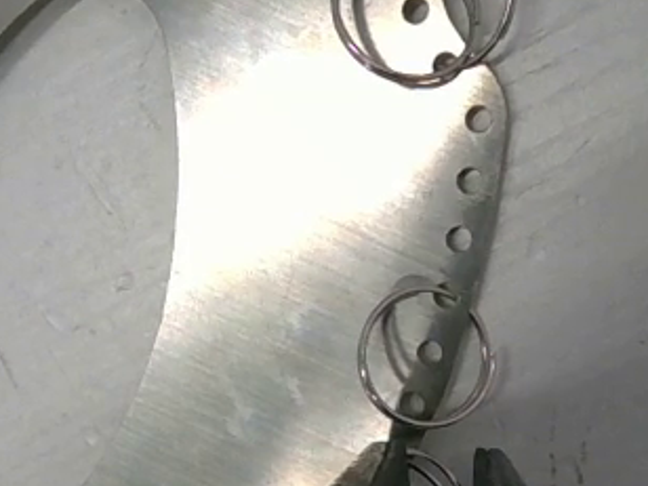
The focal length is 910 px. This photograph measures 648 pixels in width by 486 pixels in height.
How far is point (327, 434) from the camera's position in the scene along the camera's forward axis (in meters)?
0.158

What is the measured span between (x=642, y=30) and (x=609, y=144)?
0.018m

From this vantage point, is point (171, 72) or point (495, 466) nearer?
point (495, 466)

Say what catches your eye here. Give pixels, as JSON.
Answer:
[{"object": "keyring", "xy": [365, 354]}]

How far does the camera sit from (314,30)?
15.4 centimetres

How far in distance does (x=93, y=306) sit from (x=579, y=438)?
89 mm

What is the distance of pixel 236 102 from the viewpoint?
15.9 centimetres

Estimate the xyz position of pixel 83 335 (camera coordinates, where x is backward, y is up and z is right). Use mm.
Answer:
(-171, -17, -42)

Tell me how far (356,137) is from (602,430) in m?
0.063

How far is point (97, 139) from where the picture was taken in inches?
6.62

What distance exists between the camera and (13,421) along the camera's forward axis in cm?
17.7

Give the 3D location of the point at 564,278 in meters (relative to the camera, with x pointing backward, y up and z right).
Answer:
(-0.146, -0.006, 0.039)

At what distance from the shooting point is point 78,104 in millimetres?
169

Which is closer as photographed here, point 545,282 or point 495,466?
point 495,466

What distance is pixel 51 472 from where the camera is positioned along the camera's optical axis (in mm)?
175

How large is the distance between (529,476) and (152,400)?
0.069 meters

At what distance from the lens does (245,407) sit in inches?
6.40
